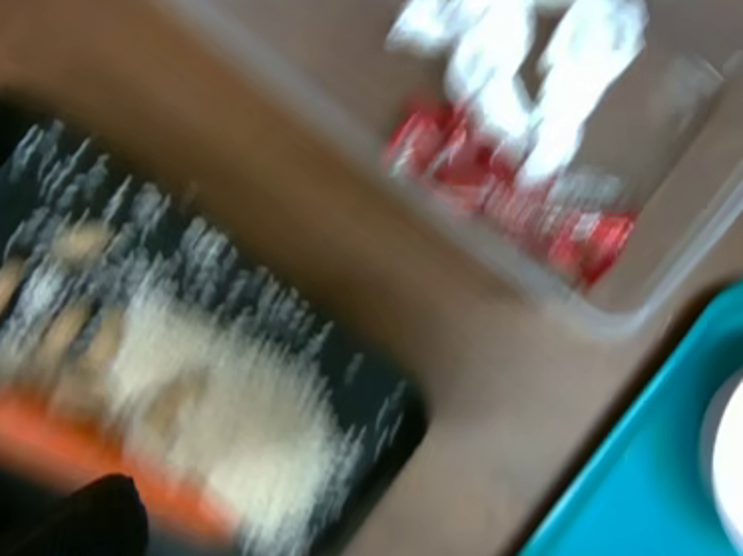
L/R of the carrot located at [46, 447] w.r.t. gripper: left
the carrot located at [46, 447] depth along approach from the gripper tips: 166 mm
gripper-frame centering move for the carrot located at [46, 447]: left 192 mm / down 130 mm
